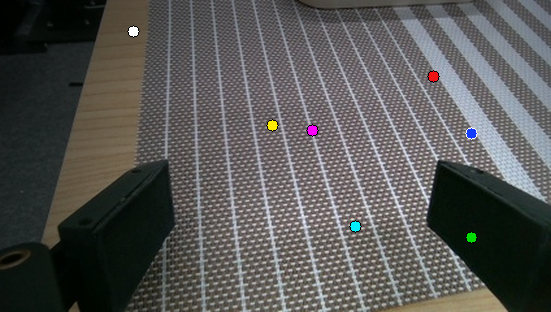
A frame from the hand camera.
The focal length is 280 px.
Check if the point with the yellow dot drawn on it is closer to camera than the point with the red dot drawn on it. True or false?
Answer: True.
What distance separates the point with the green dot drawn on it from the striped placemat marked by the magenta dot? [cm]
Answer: Roughly 7.2 cm.
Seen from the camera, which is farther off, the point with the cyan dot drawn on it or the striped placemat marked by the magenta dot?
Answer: The striped placemat marked by the magenta dot.
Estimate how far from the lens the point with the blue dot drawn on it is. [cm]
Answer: Roughly 13.0 cm.
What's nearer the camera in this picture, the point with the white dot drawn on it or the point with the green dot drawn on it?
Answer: The point with the green dot drawn on it.
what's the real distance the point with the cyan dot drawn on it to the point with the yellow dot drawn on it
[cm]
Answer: Roughly 5.6 cm.
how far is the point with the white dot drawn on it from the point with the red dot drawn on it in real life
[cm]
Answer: Roughly 16.7 cm.
